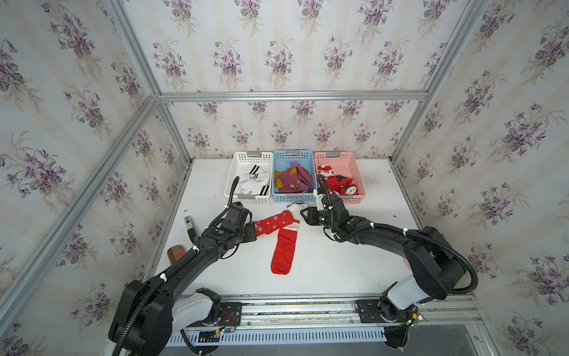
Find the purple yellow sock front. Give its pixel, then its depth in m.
(281, 182), 1.077 m
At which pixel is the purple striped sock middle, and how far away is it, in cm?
(296, 179), 102.8 cm
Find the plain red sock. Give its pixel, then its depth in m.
(283, 256), 0.867 m
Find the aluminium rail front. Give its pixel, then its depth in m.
(260, 313), 0.749 m
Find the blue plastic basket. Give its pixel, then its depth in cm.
(293, 170), 105.1 cm
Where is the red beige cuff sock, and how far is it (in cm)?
(294, 226), 95.3 cm
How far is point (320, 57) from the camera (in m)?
0.881
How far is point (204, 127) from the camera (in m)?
1.101
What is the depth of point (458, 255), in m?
0.413
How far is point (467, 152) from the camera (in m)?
0.802
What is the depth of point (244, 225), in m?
0.769
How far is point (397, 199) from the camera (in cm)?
106.4
